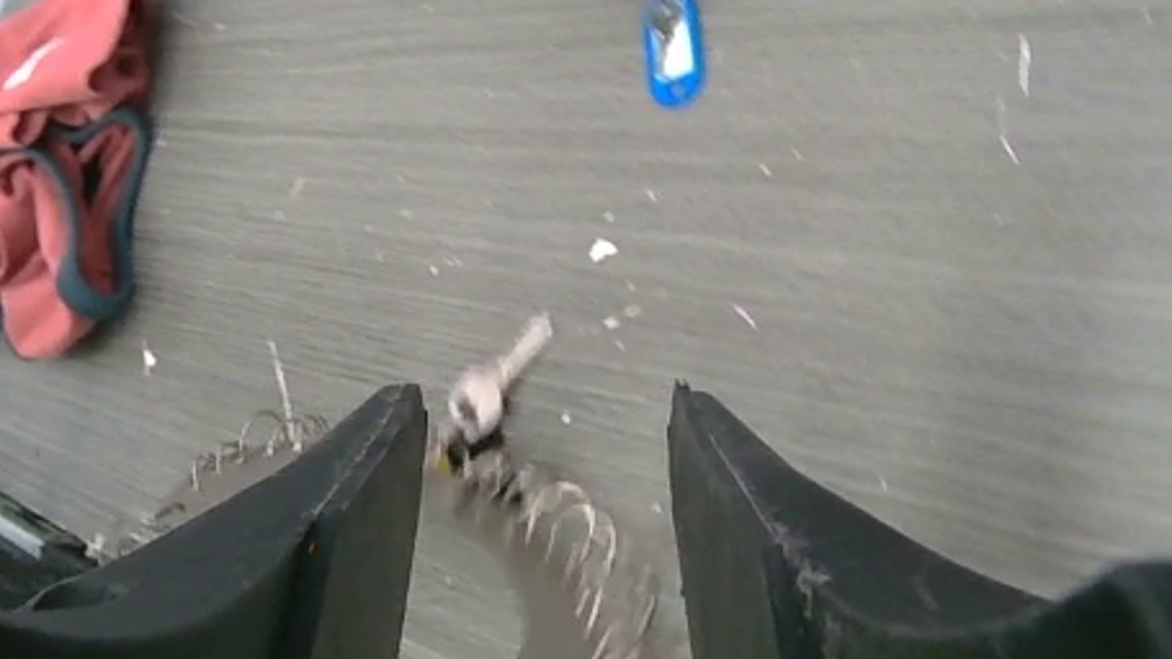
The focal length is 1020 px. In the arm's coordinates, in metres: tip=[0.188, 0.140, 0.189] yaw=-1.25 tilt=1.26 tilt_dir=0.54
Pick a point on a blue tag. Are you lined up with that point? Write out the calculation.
Blue tag: pixel (671, 24)
Spot straight below the gripper: (910, 509)
Error right in the picture ≈ -0.067 m
Error up in the picture ≈ 0.182 m
Picture right, in the arm's axes = (cos(yaw), sin(yaw)) = (cos(-1.25), sin(-1.25)) = (0.315, -0.949)
Picture up, in the arm's axes = (-sin(yaw), cos(yaw)) = (0.949, 0.315)
Move = error right × picture right + error up × picture up = -0.067 × (0.315, -0.949) + 0.182 × (0.949, 0.315) = (0.152, 0.121) m
Goal = tip + move = (0.188, 0.140) + (0.152, 0.121) = (0.340, 0.261) m
Length of the move = √(0.152² + 0.121²) = 0.194 m
Lined up (within 0.02 m)? 0.194 ≥ 0.02, so no
